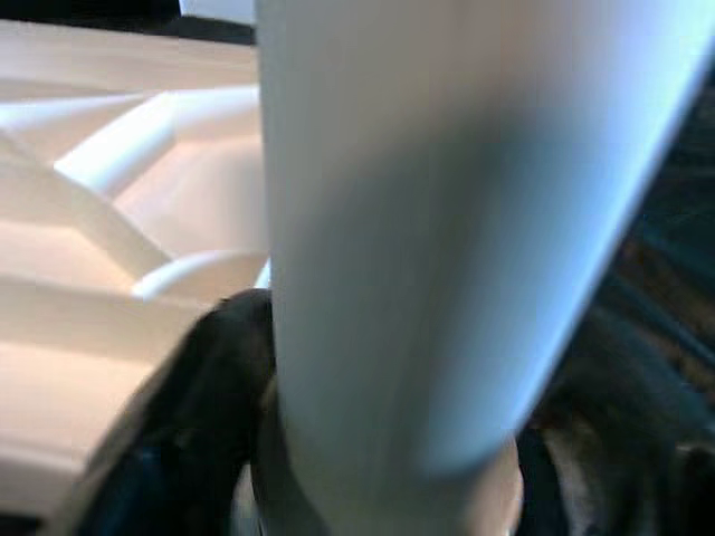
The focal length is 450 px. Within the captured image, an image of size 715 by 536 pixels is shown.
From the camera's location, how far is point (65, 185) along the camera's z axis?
0.198m

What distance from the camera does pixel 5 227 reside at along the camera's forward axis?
193 millimetres

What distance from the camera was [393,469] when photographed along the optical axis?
5.8cm

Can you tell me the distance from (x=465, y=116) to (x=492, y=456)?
46mm

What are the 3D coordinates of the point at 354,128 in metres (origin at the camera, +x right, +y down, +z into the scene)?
(0.000, -0.014, 0.046)

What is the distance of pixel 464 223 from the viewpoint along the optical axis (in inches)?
1.83

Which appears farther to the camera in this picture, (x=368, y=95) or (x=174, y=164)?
(x=174, y=164)

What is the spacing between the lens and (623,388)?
62 mm

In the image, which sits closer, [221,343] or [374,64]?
[374,64]

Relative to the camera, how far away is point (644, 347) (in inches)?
2.55

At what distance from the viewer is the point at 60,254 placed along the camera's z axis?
0.579 ft

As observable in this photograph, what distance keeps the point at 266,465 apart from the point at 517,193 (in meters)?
0.053

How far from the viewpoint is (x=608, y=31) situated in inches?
1.52

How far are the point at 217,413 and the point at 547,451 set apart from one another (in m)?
0.049

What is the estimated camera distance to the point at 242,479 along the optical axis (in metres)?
0.064

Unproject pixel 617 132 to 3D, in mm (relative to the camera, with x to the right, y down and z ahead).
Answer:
(26, -13, 45)

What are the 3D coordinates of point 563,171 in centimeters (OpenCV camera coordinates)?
(2.1, -0.9, 4.5)

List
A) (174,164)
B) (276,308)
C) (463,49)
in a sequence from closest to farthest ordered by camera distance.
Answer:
(463,49), (276,308), (174,164)

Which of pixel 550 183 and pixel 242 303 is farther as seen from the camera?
pixel 242 303

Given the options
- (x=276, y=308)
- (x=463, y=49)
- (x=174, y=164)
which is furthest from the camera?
(x=174, y=164)

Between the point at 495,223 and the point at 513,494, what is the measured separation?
0.046 metres
